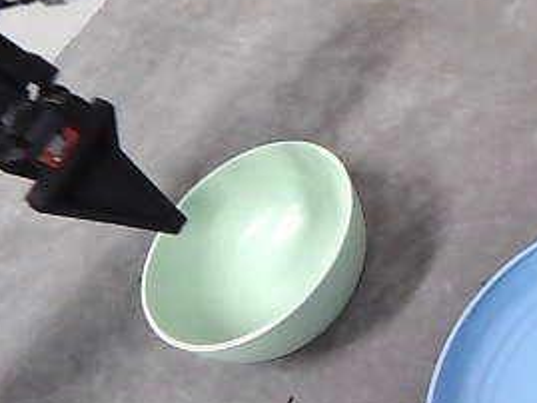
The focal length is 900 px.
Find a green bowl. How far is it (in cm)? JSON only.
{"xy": [262, 264], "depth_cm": 54.9}
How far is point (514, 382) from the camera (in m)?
0.412
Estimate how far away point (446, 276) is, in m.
0.476
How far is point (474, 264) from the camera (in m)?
0.473
